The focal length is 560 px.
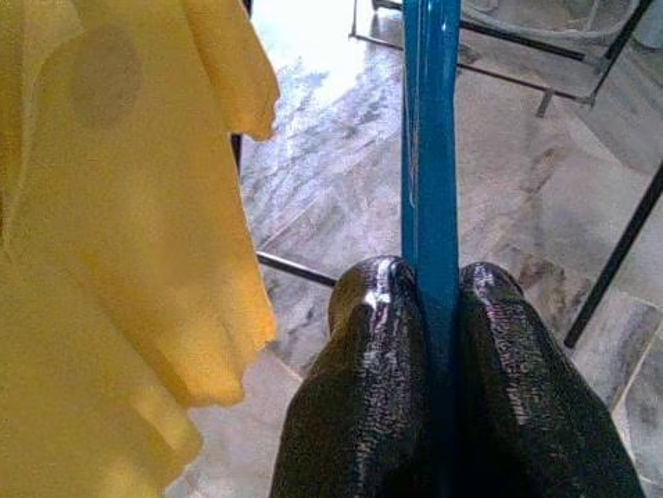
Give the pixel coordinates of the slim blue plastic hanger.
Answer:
[432, 113]

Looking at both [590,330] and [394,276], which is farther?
[590,330]

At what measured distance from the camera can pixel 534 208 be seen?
3.464ft

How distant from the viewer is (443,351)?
0.077 meters

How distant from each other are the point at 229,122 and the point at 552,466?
1.398 ft

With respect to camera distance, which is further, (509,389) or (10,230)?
(10,230)

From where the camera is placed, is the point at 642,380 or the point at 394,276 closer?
the point at 394,276

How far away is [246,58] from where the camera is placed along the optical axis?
413mm

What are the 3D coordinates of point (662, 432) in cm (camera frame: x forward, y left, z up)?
(82.9, -50.4, -27.9)

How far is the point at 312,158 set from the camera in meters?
1.093

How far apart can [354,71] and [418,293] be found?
1220 mm

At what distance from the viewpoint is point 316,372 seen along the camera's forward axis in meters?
0.071

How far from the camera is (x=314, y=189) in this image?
3.449ft

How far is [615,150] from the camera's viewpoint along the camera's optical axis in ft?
3.803

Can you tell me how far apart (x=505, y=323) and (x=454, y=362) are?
0.010 meters

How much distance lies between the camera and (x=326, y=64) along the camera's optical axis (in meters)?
1.244

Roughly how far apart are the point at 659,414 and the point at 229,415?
2.148 feet

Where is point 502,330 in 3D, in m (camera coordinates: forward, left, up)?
(0.068, -0.021, -0.010)
